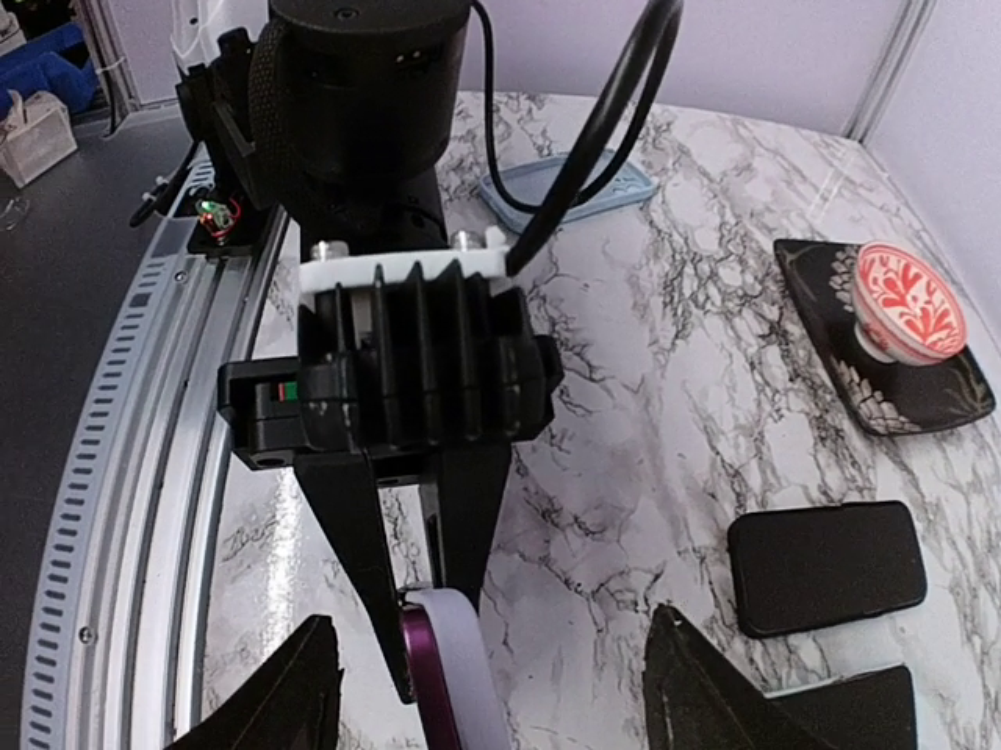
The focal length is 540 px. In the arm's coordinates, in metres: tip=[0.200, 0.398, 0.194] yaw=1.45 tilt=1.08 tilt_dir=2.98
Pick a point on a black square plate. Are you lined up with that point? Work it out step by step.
Black square plate: pixel (895, 399)
Spot straight below the gripper: (463, 685)
Error right in the image ~ 0.329 m
Error up in the image ~ 0.165 m
Image right, in the arm's axes = (cos(yaw), sin(yaw)) = (cos(1.45), sin(1.45)) = (0.121, 0.993)
Image up, in the arm's axes = (-sin(yaw), cos(yaw)) = (-0.993, 0.121)
Move = error right * image right + error up * image up = 0.329 * (0.121, 0.993) + 0.165 * (-0.993, 0.121) = (-0.124, 0.347) m
Target = tip + move = (0.200, 0.398) + (-0.124, 0.347) = (0.076, 0.745) m
Distance to move = sqrt((-0.124)**2 + 0.347**2) = 0.368 m
Lined up (within 0.02 m)? 0.368 >= 0.02, so no
